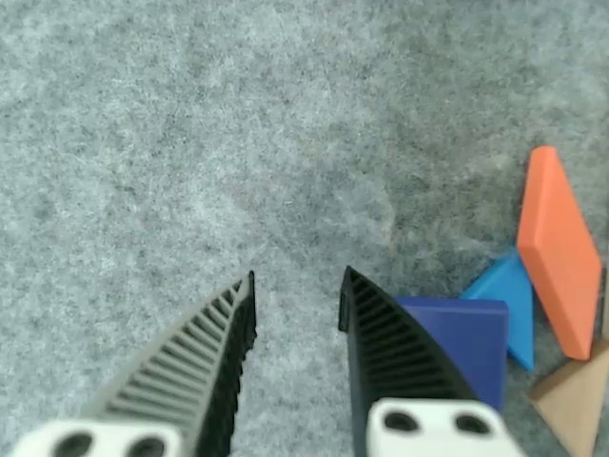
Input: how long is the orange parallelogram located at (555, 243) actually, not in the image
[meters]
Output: approximately 0.058 m
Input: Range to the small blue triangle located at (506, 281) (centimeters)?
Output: approximately 14.1 cm
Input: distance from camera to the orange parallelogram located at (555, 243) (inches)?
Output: approximately 5.1 in
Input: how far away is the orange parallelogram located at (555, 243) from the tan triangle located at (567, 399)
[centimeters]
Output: approximately 5.9 cm
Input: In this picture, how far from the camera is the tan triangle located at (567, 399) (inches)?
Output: approximately 5.8 in
